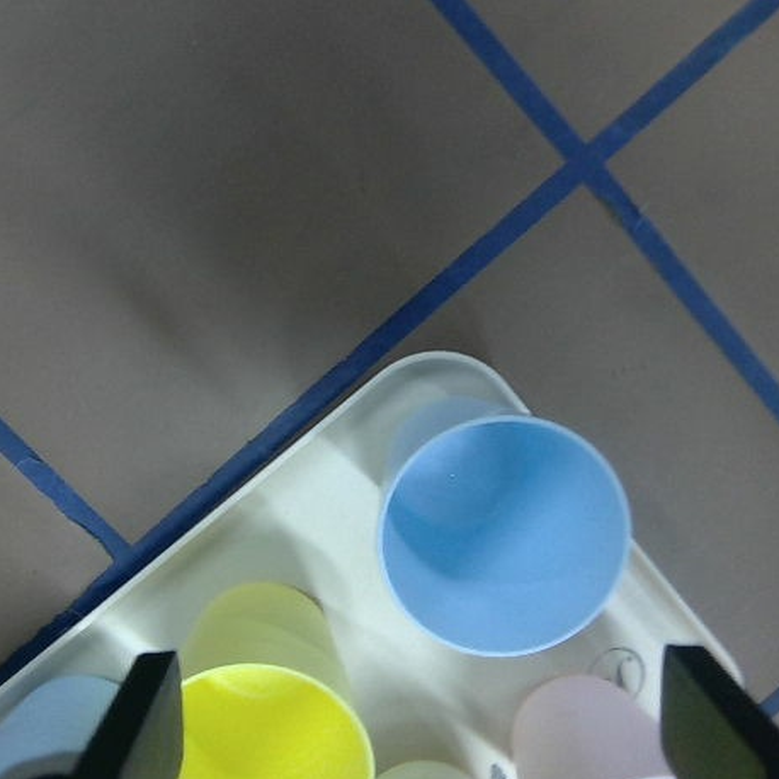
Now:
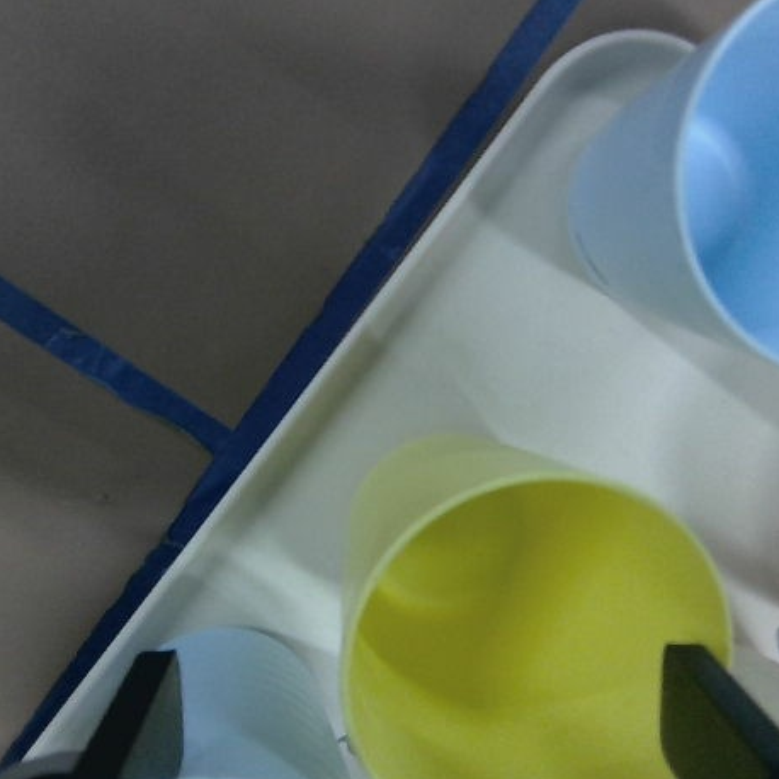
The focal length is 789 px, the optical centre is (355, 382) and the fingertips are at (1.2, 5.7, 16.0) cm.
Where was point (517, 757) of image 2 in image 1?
out of view
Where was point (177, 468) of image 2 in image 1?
[87, 563]
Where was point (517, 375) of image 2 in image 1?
[335, 553]
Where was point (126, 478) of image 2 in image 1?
[51, 563]
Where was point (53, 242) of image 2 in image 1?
[37, 399]
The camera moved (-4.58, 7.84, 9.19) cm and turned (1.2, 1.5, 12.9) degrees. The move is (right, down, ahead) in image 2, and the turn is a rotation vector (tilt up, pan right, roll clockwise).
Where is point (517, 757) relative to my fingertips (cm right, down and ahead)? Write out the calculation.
Match in image 1: out of view, so can't triangulate
Depth ≈ 17.7 cm
Right of the camera = (x - centre x) × depth / focal length = (517 - 355) × 17.7 / 789 = 3.6 cm
Down from the camera = (y - centre y) × depth / focal length = (757 - 382) × 17.7 / 789 = 8.4 cm
Offset = (right, down, depth) - fingertips = (3.6, 8.4, 17.7) - (1.2, 5.7, 16.0) = (2.4, 2.7, 1.7) cm
Between the fingers? no
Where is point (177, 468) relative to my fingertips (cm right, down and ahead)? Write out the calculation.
Match in image 1: (87, 563)
Lens distortion: small
With the camera's turn undone = (87, 563) rotated by (-1.2, -1.5, -12.9) degrees = (112, 641)
Parallax in y = 641 - 468 = 173 px
Pixels from centre = 641 - 382 = 259 px
Depth = (focal length × move down - pixels from centre × move ahead) / parallax = (789 × 7.84 - 259 × 9.19) / 173 = (6185.76 - 2380.21) / 173 = 3805.55 / 173 = 22.0 cm
Right of the camera = (x - centre x) × depth / focal length = (177 - 355) × 22.0 / 789 = -5.0 cm
Down from the camera = (y - centre y) × depth / focal length = (468 - 382) × 22.0 / 789 = 2.4 cm
Offset = (right, down, depth) - fingertips = (-5.0, 2.4, 22.0) - (1.2, 5.7, 16.0) = (-6.2, -3.3, 6.0) cm
Between the fingers? no
